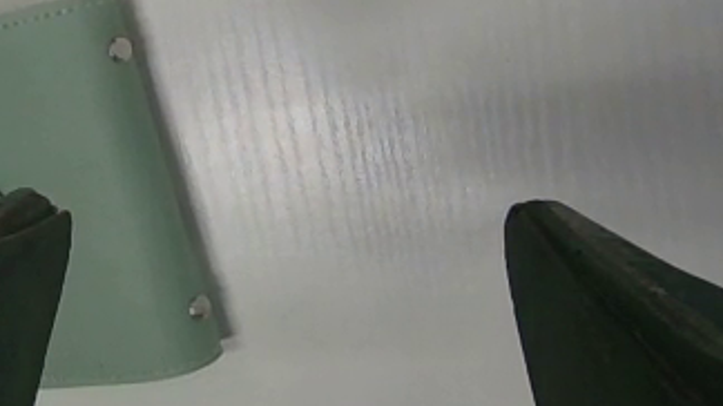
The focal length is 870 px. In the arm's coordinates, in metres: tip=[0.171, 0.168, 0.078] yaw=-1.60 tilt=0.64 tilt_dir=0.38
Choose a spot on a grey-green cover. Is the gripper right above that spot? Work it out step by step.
Grey-green cover: at (32, 94)
Spot straight below the gripper: (378, 113)
Offset right in the picture ≈ -0.085 m
Offset up in the picture ≈ 0.002 m
Picture right, in the arm's axes = (cos(yaw), sin(yaw)) = (cos(-1.60), sin(-1.60)) = (-0.029, -1.000)
Picture up, in the arm's axes = (-sin(yaw), cos(yaw)) = (1.000, -0.029)
Move = offset right × picture right + offset up × picture up = -0.085 × (-0.029, -1.000) + 0.002 × (1.000, -0.029) = (0.004, 0.085) m
Target = tip + move = (0.171, 0.168) + (0.004, 0.085) = (0.175, 0.253) m
Distance to move = √(0.004² + 0.085²) = 0.085 m
Lined up (within 0.02 m)? 0.085 ≥ 0.02, so no
